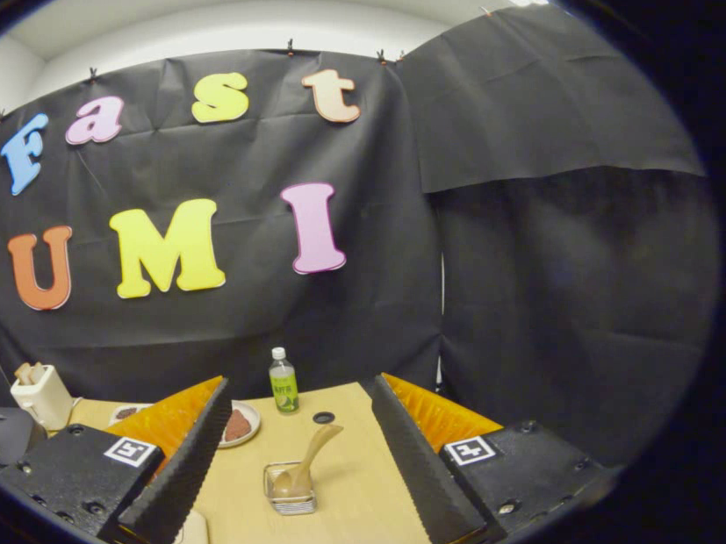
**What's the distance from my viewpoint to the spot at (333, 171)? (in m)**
I'd estimate 0.906 metres.

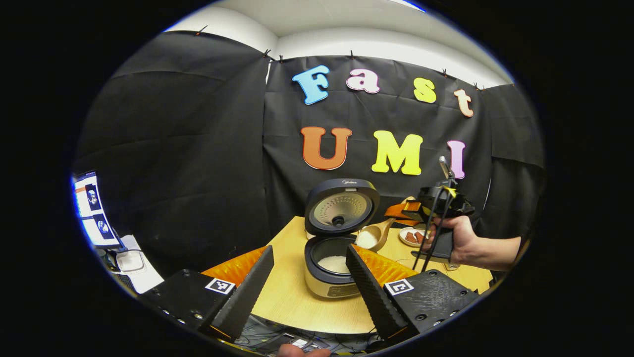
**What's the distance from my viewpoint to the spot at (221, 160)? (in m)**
I'd estimate 0.766 metres.

